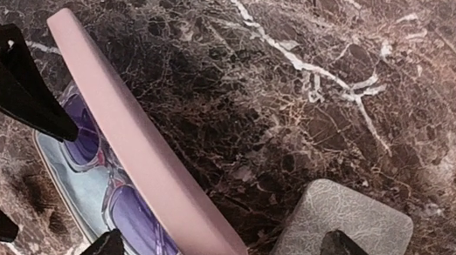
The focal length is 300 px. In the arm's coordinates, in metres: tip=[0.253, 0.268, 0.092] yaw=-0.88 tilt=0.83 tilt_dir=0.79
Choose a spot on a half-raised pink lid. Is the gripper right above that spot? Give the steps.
Half-raised pink lid: pixel (142, 159)
Spot straight below the gripper: (222, 249)
Error right in the picture ≈ -0.029 m
Error up in the picture ≈ 0.032 m
Picture right, in the arm's axes = (cos(yaw), sin(yaw)) = (cos(-0.88), sin(-0.88)) = (0.637, -0.771)
Picture up, in the arm's axes = (-sin(yaw), cos(yaw)) = (0.771, 0.637)
Move = error right × picture right + error up × picture up = -0.029 × (0.637, -0.771) + 0.032 × (0.771, 0.637) = (0.006, 0.043) m
Goal = tip + move = (0.253, 0.268) + (0.006, 0.043) = (0.259, 0.311) m
Length of the move = √(0.006² + 0.043²) = 0.043 m
Lined up (within 0.02 m)? 0.043 ≥ 0.02, so no
